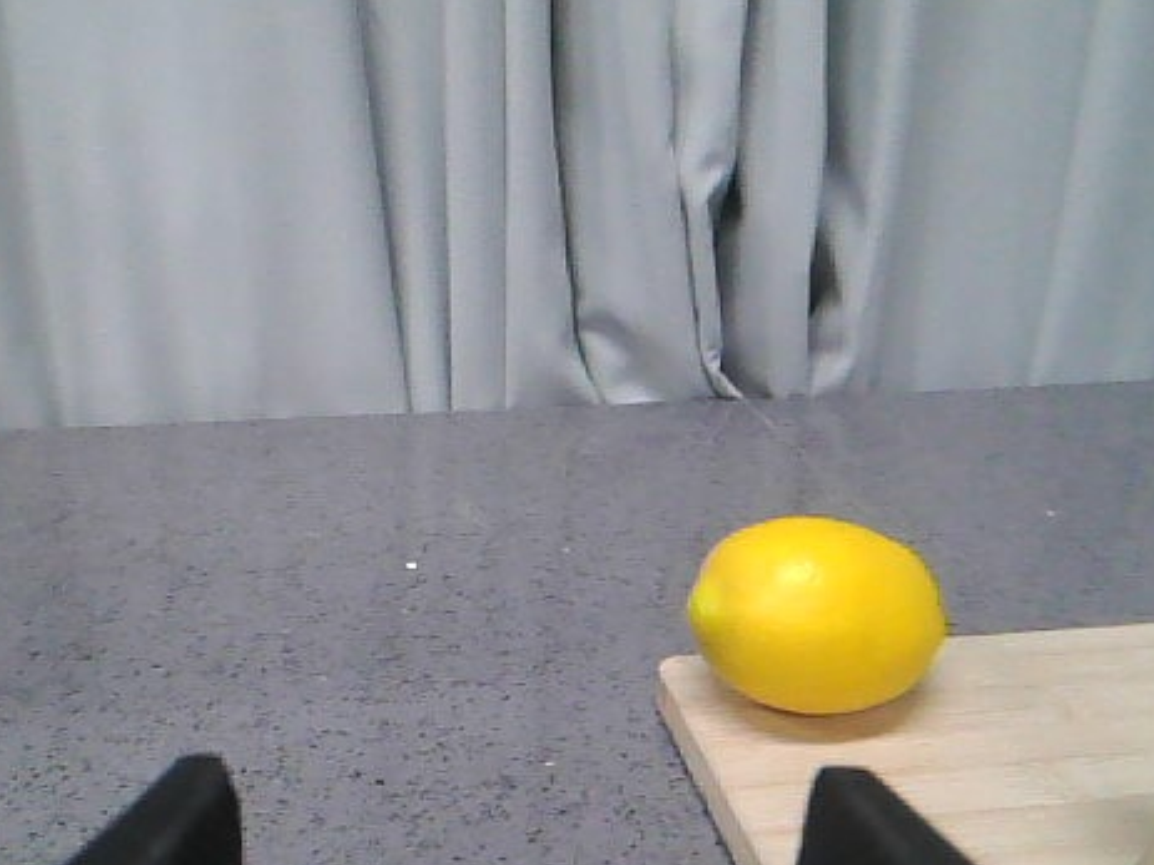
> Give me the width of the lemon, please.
approximately 77 mm
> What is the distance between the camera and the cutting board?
approximately 400 mm
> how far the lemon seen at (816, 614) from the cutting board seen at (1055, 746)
approximately 98 mm
